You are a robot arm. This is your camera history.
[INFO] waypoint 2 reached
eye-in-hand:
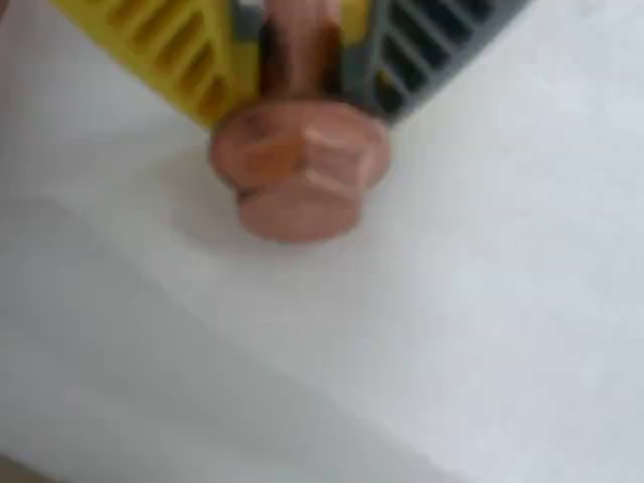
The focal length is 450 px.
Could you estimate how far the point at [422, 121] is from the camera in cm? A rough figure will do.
Around 15 cm.
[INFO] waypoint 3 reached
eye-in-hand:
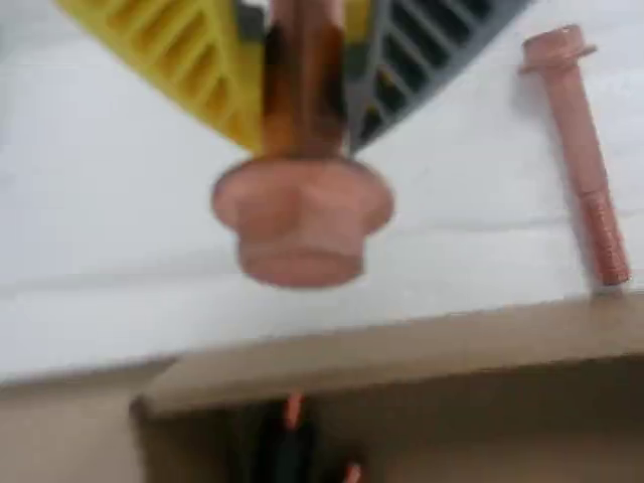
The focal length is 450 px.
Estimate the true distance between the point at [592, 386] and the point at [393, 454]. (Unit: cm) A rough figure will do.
Around 13 cm.
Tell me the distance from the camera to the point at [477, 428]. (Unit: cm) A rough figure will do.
Around 28 cm.
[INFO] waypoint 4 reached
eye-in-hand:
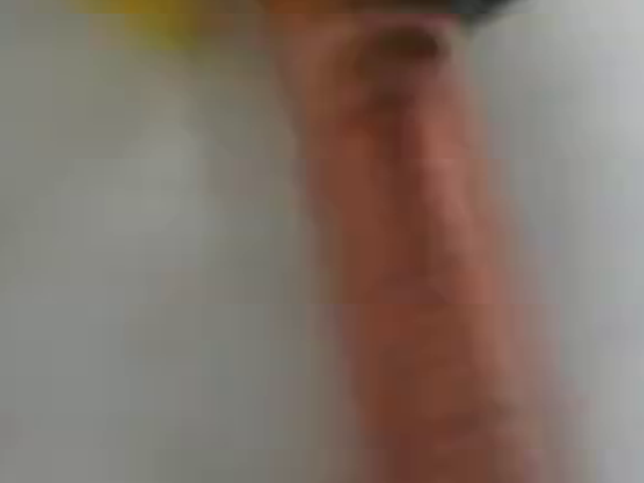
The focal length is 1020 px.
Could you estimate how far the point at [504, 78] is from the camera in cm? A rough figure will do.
Around 12 cm.
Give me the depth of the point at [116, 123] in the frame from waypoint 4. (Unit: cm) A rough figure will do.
Around 13 cm.
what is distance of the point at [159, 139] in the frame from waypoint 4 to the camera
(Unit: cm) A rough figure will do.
Around 13 cm.
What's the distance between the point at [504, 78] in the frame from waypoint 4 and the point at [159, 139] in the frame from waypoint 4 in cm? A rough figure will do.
Around 4 cm.
